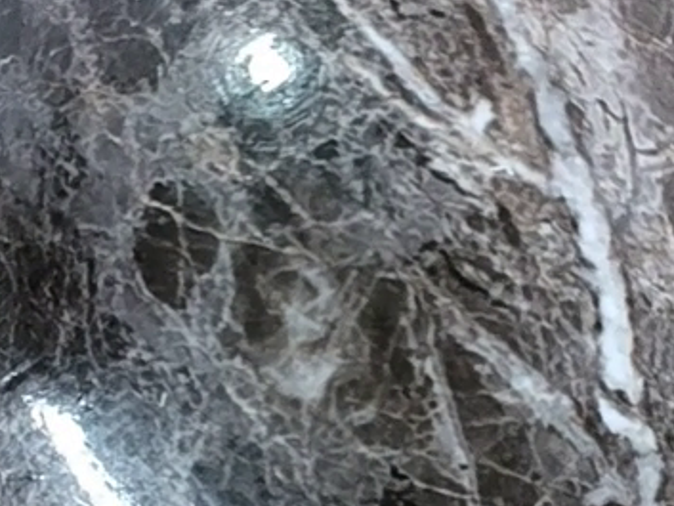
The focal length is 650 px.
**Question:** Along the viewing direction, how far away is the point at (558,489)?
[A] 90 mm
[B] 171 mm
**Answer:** A

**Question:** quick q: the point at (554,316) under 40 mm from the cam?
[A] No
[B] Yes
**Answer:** A

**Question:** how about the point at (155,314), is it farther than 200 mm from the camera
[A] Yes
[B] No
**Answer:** B

